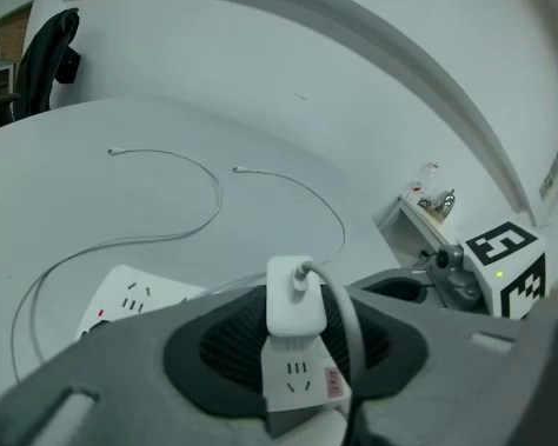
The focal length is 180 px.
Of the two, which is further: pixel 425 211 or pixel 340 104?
pixel 425 211

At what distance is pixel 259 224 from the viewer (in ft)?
0.960

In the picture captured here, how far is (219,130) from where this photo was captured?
593 mm

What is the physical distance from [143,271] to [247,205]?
0.647 feet

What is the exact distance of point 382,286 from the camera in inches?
6.31

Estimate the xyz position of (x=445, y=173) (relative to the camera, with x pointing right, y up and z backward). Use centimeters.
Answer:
(116.8, 31.9, -91.8)

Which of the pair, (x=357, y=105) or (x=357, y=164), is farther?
(x=357, y=164)

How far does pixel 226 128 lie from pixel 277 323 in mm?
724

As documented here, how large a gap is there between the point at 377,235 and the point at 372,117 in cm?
76.5

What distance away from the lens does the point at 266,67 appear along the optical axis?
2.313ft

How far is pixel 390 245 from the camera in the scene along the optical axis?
4.331 feet

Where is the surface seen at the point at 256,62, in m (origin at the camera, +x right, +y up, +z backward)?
(-0.132, 0.806, -0.693)

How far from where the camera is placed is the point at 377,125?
2.681ft

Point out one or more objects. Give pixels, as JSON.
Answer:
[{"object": "white charger", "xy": [297, 298]}]

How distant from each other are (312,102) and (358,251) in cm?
82.2

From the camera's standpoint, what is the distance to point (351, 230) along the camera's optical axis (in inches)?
15.51

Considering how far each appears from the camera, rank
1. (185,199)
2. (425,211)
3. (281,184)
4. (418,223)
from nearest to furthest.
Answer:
(185,199), (281,184), (418,223), (425,211)

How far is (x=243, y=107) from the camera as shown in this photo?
0.832 meters
